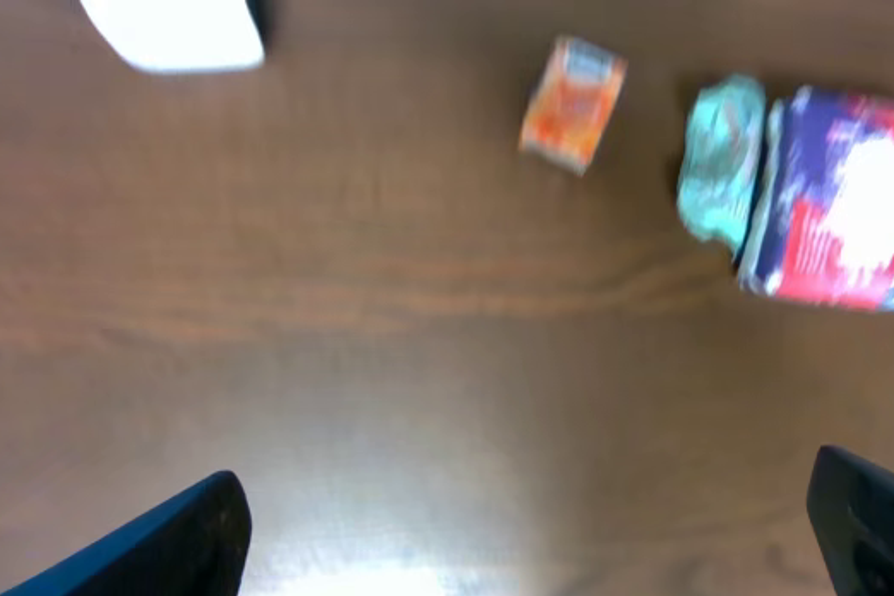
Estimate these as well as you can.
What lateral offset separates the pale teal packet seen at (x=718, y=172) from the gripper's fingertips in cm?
Seen from the wrist camera, the pale teal packet seen at (x=718, y=172) is offset from the fingertips by 13.8 cm right.
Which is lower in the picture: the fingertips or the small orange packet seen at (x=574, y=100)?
In the picture, the fingertips appear lower than the small orange packet seen at (x=574, y=100).
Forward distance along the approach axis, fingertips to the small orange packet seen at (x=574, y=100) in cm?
The along-axis distance from the fingertips to the small orange packet seen at (x=574, y=100) works out to 32.7 cm.
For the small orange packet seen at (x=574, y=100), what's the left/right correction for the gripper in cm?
For the fingers to line up with the small orange packet seen at (x=574, y=100), the hand should shift 3.9 cm right.
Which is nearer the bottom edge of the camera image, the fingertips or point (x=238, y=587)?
Point (x=238, y=587) is nearer the bottom of the camera image than the fingertips.
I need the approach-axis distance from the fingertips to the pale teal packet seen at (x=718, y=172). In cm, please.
The gripper's remaining advance to be level with the pale teal packet seen at (x=718, y=172) is 31.1 cm.
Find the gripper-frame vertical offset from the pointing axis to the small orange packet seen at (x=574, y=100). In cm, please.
For the arm to point straight at the small orange packet seen at (x=574, y=100), its up/down shift in the gripper's own frame is 4.2 cm up.
